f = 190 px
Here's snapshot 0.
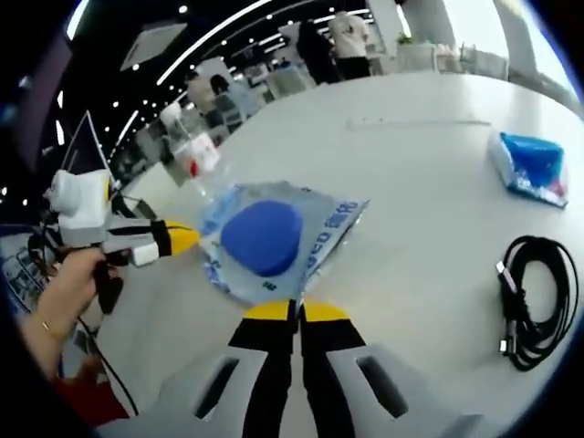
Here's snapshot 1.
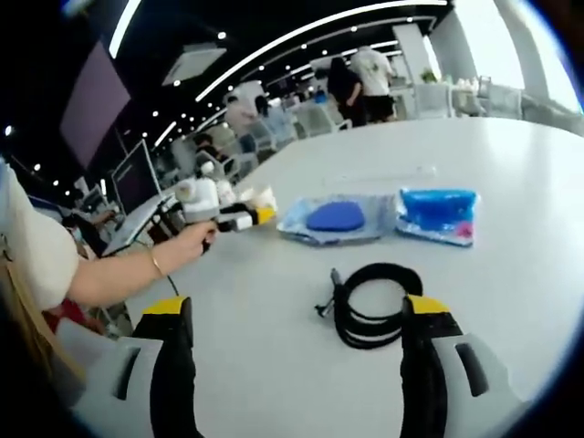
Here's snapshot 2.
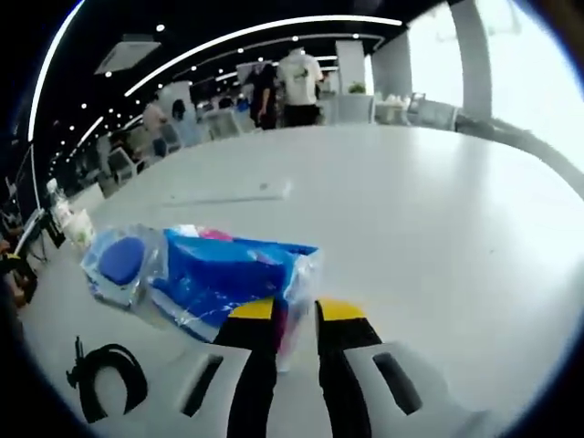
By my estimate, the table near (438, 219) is 18 cm from the camera.
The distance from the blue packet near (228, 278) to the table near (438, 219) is 22 cm.
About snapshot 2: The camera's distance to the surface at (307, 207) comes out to 24 cm.
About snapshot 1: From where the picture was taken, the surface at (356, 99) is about 212 cm away.
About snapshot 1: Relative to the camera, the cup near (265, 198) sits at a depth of 39 cm.
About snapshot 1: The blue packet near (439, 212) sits 23 cm from the camera.
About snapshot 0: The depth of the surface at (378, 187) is 19 cm.
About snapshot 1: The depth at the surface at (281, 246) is 35 cm.
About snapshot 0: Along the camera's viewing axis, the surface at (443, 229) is 13 cm out.
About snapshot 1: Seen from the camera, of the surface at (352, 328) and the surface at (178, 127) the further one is the surface at (178, 127).
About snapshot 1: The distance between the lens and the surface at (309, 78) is 484 cm.
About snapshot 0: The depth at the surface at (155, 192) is 141 cm.
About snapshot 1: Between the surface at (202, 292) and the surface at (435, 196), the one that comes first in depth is the surface at (435, 196).
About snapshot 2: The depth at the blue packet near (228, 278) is 12 cm.
